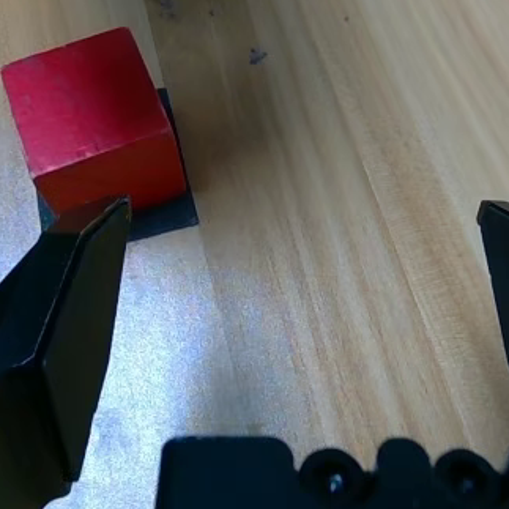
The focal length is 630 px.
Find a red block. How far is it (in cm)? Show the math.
Location: (84, 103)
Edge pixels: (25, 152), (163, 108)
Apparent span = sqrt((163 - 25)**2 + (152 - 108)**2) = 145 px
Physical span ~ 3.9 cm
Distance = focal length * physical span / apparent span = 630 * 3.9 / 145 = 16.9 cm
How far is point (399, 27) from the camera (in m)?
0.24
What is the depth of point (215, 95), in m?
0.23
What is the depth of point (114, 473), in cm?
16.8
